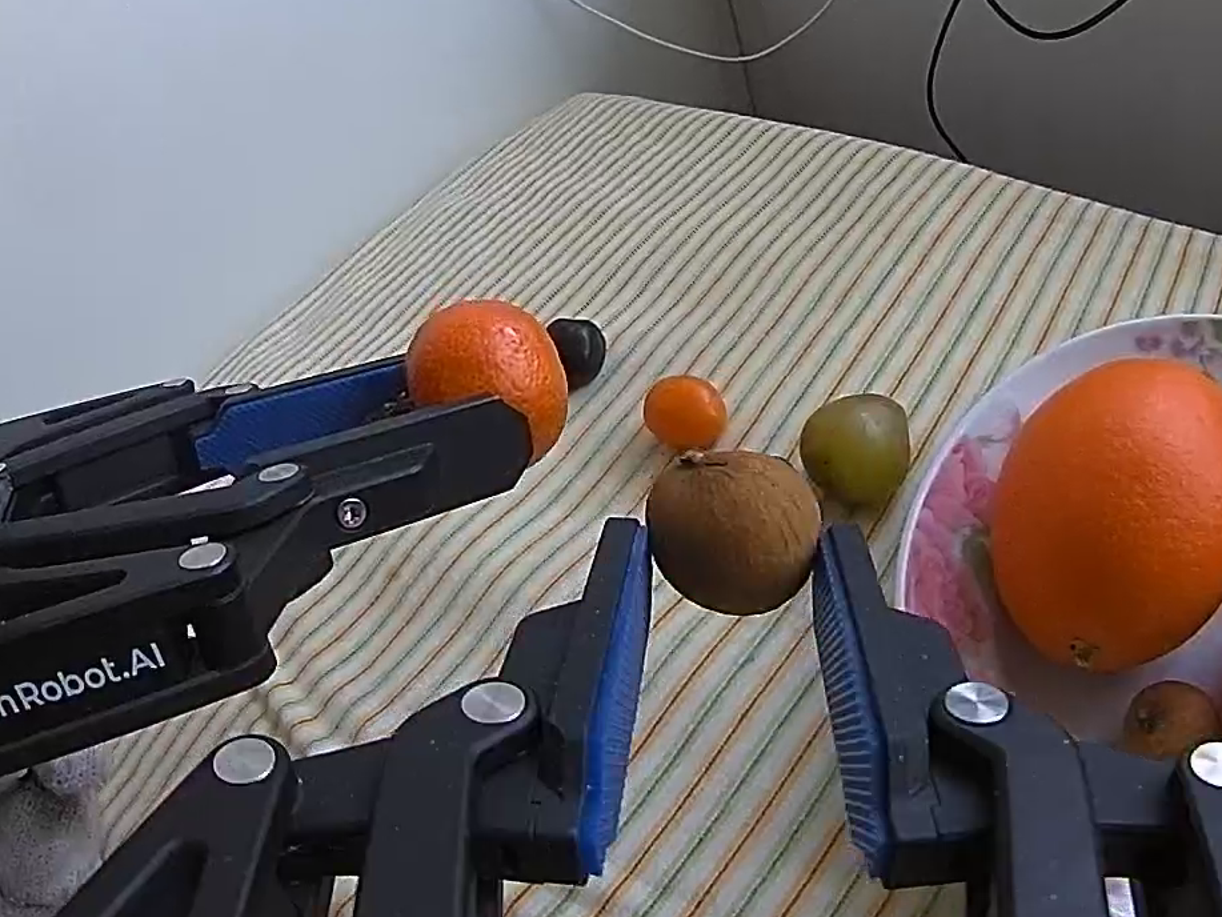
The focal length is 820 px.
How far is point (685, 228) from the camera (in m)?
0.363
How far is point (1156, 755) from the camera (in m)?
0.143
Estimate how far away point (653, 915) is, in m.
0.159
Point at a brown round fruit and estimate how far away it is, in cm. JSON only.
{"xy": [734, 532], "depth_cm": 11.3}
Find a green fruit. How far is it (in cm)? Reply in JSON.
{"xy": [858, 448], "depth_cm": 22.7}
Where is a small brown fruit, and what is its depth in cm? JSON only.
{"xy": [1172, 715], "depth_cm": 14.6}
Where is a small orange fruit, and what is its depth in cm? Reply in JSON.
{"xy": [685, 412], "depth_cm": 26.4}
